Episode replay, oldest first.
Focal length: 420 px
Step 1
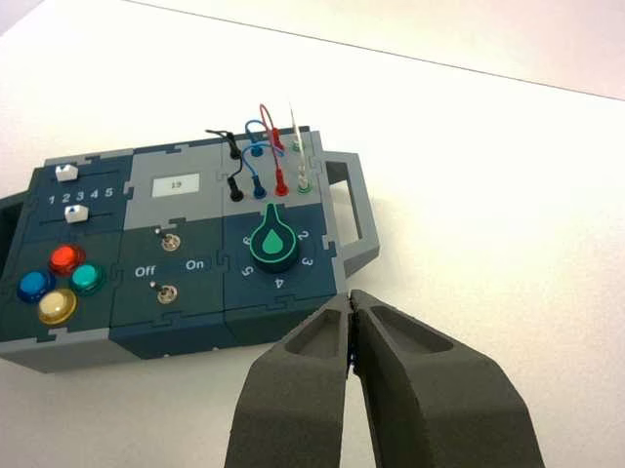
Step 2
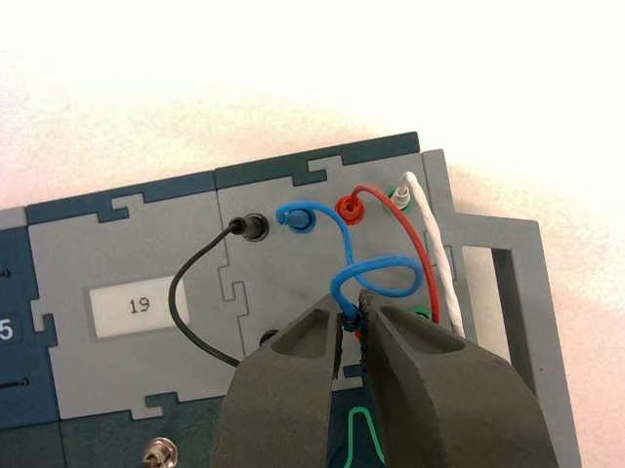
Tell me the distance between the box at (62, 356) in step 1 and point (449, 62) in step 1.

0.601 m

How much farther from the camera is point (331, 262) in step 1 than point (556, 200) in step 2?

0.126 m

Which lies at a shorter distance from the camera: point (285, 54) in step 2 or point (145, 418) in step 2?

point (145, 418) in step 2

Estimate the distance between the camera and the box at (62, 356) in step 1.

0.379 m

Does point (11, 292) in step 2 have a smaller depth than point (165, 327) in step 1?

yes

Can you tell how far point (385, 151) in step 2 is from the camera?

0.197 m

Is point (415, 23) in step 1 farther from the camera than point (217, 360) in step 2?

yes

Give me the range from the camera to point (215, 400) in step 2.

0.203 m

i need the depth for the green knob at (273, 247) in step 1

0.368 m

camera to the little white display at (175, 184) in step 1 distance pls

0.442 m

